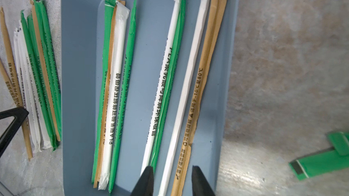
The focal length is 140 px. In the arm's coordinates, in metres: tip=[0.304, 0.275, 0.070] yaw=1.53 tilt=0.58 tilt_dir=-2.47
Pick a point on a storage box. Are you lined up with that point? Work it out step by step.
Storage box: at (80, 78)
Where the gripper would land: (197, 145)
Gap right in the image ≈ -0.148 m
Gap up in the image ≈ 0.068 m
Image right, in the arm's axes = (cos(yaw), sin(yaw)) = (cos(1.53), sin(1.53)) = (0.041, 0.999)
Image up, in the arm's axes = (-sin(yaw), cos(yaw)) = (-0.999, 0.041)
Move = gap right × image right + gap up × image up = -0.148 × (0.041, 0.999) + 0.068 × (-0.999, 0.041) = (-0.074, -0.145) m
Target = tip + move = (0.304, 0.275) + (-0.074, -0.145) = (0.230, 0.130) m
Distance to move = √((-0.074)² + (-0.145)²) = 0.163 m
Lined up (within 0.02 m)? 0.163 ≥ 0.02, so no
